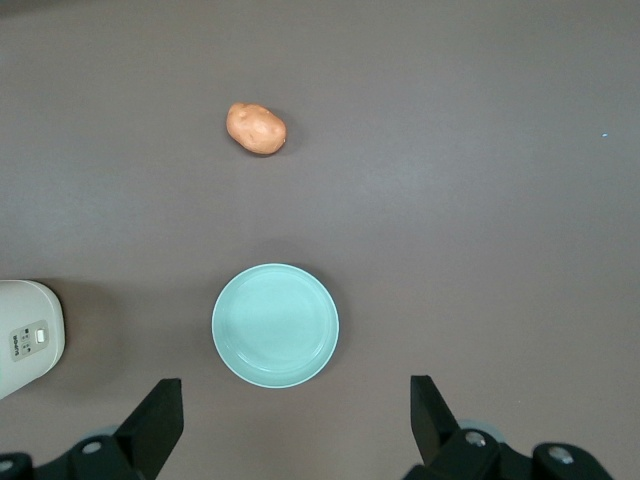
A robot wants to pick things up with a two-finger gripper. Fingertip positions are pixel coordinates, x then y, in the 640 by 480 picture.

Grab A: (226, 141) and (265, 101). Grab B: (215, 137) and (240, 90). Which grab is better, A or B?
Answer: A

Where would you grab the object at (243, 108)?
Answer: [[242, 153], [272, 106]]

